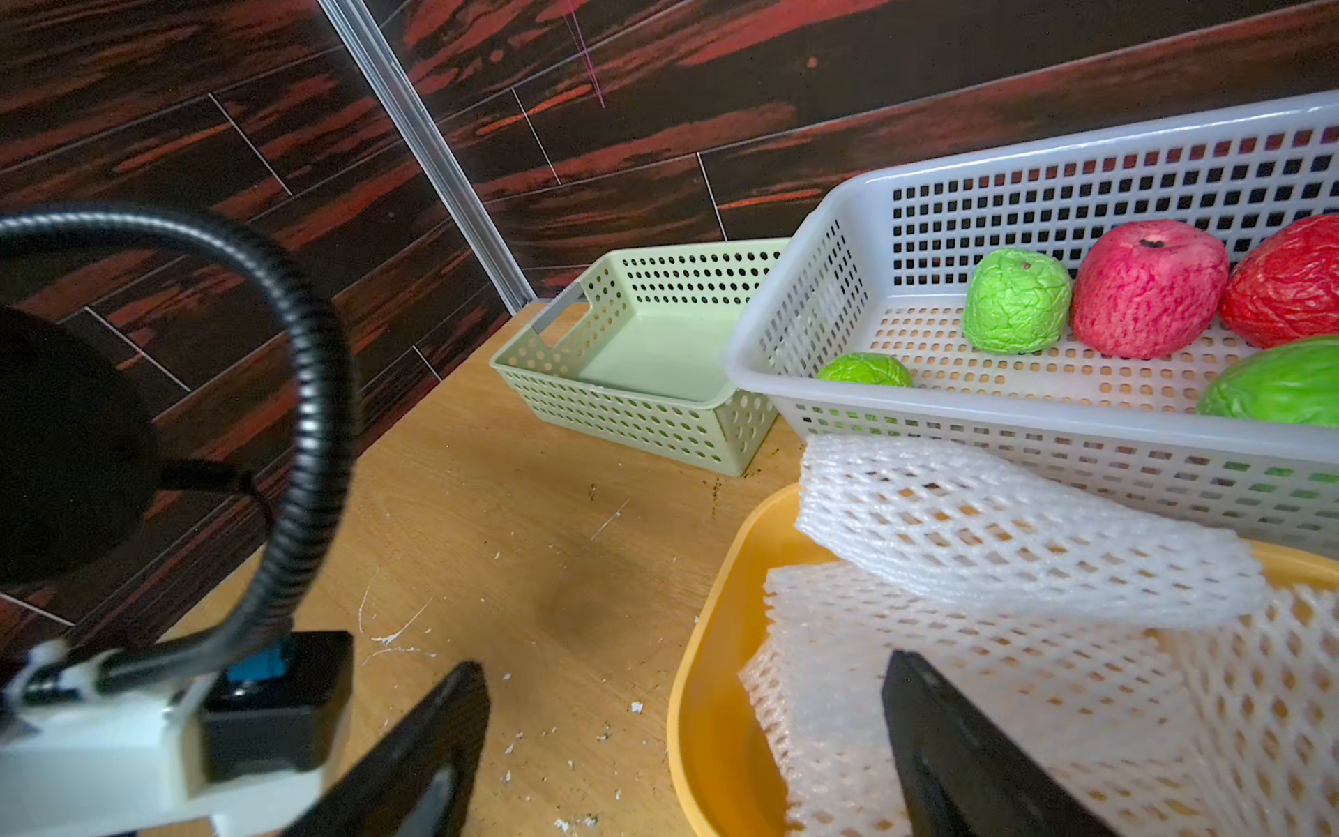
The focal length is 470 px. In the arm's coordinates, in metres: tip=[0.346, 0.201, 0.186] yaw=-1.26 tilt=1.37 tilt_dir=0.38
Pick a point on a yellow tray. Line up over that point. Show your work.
Yellow tray: pixel (727, 777)
Where the gripper would land: below the picture
Error right in the picture ≈ -0.029 m
Error up in the picture ≈ 0.024 m
Picture right, in the arm's axes = (cos(yaw), sin(yaw)) = (cos(-1.26), sin(-1.26)) = (0.306, -0.952)
Picture up, in the arm's axes = (-sin(yaw), cos(yaw)) = (0.952, 0.306)
Move = error right × picture right + error up × picture up = -0.029 × (0.306, -0.952) + 0.024 × (0.952, 0.306) = (0.014, 0.035) m
Target = tip + move = (0.346, 0.201) + (0.014, 0.035) = (0.360, 0.236) m
Length of the move = √(0.014² + 0.035²) = 0.038 m
Lined up before moving (within 0.02 m)? 0.038 ≥ 0.02, so no
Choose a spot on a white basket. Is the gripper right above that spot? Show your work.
White basket: pixel (867, 289)
Where the gripper would land: below the picture
Error right in the picture ≈ 0.133 m
Error up in the picture ≈ 0.366 m
Picture right, in the arm's axes = (cos(yaw), sin(yaw)) = (cos(-1.26), sin(-1.26)) = (0.306, -0.952)
Picture up, in the arm's axes = (-sin(yaw), cos(yaw)) = (0.952, 0.306)
Move = error right × picture right + error up × picture up = 0.133 × (0.306, -0.952) + 0.366 × (0.952, 0.306) = (0.389, -0.015) m
Target = tip + move = (0.346, 0.201) + (0.389, -0.015) = (0.735, 0.186) m
Length of the move = √(0.389² + (-0.015)²) = 0.389 m
Lined up (within 0.02 m)? 0.389 ≥ 0.02, so no
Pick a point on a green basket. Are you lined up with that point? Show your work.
Green basket: pixel (662, 411)
Where the gripper would land: below the picture
Error right in the picture ≈ -0.053 m
Error up in the picture ≈ 0.234 m
Picture right, in the arm's axes = (cos(yaw), sin(yaw)) = (cos(-1.26), sin(-1.26)) = (0.306, -0.952)
Picture up, in the arm's axes = (-sin(yaw), cos(yaw)) = (0.952, 0.306)
Move = error right × picture right + error up × picture up = -0.053 × (0.306, -0.952) + 0.234 × (0.952, 0.306) = (0.207, 0.122) m
Target = tip + move = (0.346, 0.201) + (0.207, 0.122) = (0.553, 0.323) m
Length of the move = √(0.207² + 0.122²) = 0.240 m
Lined up (within 0.02 m)? 0.240 ≥ 0.02, so no
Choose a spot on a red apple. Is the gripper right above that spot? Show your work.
Red apple: pixel (1151, 283)
Where the gripper would land: below the picture
Error right in the picture ≈ 0.251 m
Error up in the picture ≈ 0.215 m
Picture right, in the arm's axes = (cos(yaw), sin(yaw)) = (cos(-1.26), sin(-1.26)) = (0.306, -0.952)
Picture up, in the arm's axes = (-sin(yaw), cos(yaw)) = (0.952, 0.306)
Move = error right × picture right + error up × picture up = 0.251 × (0.306, -0.952) + 0.215 × (0.952, 0.306) = (0.281, -0.173) m
Target = tip + move = (0.346, 0.201) + (0.281, -0.173) = (0.627, 0.028) m
Length of the move = √(0.281² + (-0.173)²) = 0.330 m
Lined up (within 0.02 m)? 0.330 ≥ 0.02, so no
